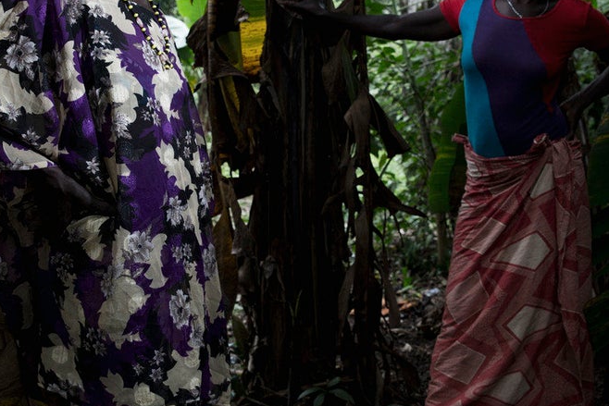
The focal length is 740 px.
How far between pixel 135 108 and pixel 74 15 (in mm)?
217

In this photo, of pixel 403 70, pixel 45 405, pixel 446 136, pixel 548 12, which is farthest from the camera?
pixel 403 70

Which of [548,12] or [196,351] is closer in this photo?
[196,351]

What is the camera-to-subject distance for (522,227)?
7.76 ft

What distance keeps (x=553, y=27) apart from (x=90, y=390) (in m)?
1.67

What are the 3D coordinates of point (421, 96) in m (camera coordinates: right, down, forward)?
(0.71, -0.65, 4.52)

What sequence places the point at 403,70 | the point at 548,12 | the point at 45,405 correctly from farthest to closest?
the point at 403,70 → the point at 548,12 → the point at 45,405

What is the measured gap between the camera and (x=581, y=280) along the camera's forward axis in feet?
7.71

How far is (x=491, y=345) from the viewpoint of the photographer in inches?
94.3

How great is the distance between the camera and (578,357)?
2.36 metres

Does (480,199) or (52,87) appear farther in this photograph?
(480,199)

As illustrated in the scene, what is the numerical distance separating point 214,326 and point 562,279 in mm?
1173

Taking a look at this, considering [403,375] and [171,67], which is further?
[403,375]

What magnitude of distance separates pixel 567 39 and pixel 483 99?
11.9 inches

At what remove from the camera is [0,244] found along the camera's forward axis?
147cm

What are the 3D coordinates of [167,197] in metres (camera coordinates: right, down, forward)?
(-0.29, -0.01, 1.56)

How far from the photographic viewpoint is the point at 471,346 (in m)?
2.41

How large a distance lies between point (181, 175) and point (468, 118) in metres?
1.17

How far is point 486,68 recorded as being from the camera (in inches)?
90.3

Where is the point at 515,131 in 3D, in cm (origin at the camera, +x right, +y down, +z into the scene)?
(66, -22, 235)

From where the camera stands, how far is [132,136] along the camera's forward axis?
1.49 meters

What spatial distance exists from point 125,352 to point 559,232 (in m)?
1.46

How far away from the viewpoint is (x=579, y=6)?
2.26 meters
